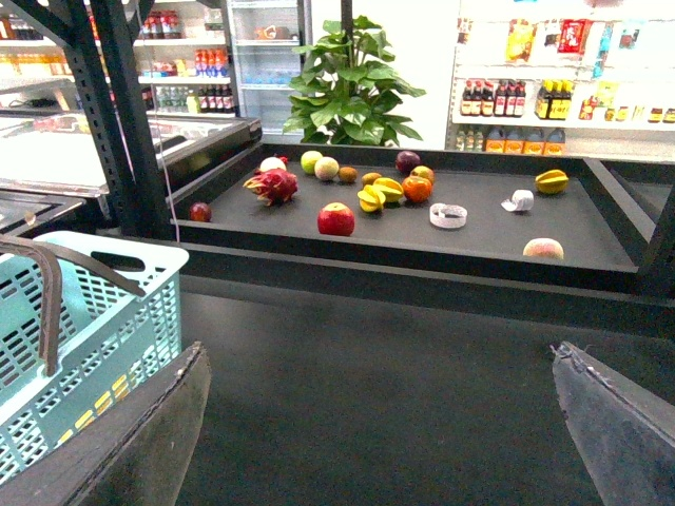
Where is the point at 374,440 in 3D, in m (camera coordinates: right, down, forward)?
(0.049, 0.246, 0.564)

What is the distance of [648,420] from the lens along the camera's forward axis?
0.235 ft

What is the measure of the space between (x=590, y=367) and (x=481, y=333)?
68.4 centimetres

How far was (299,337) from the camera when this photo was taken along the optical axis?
73.9cm

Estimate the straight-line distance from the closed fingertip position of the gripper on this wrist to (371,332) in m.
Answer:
0.66

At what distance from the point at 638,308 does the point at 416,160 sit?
917mm

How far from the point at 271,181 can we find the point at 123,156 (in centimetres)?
46.0

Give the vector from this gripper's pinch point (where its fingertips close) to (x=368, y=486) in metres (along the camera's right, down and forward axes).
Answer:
(0.029, 0.258, 0.411)

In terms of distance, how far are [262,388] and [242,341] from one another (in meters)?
0.12

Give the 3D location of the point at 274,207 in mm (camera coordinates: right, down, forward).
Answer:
(-191, -154, 1266)

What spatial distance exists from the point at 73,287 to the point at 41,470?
26.44 inches

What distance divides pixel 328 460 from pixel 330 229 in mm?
624

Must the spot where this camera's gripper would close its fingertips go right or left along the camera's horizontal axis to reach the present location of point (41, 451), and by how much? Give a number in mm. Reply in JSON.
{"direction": "left", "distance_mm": 292}

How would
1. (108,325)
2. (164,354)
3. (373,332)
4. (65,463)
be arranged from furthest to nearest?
(373,332) → (164,354) → (108,325) → (65,463)

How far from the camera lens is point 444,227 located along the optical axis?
112.9cm

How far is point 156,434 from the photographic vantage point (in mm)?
76

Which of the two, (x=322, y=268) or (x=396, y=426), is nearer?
(x=396, y=426)

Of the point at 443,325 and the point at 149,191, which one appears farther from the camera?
the point at 149,191

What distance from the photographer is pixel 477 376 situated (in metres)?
0.65

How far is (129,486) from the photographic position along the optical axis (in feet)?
0.23

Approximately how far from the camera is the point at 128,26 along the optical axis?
2.537ft

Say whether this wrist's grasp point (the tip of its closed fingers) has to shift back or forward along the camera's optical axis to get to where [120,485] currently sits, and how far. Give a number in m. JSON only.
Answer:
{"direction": "back", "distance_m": 0.033}

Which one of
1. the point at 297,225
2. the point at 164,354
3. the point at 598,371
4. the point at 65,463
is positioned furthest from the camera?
the point at 297,225

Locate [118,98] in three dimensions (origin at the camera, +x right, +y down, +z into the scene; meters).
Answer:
(-0.430, -0.313, 0.815)

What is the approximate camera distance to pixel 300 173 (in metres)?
1.52

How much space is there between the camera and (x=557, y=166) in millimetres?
1423

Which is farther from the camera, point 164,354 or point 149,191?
point 149,191
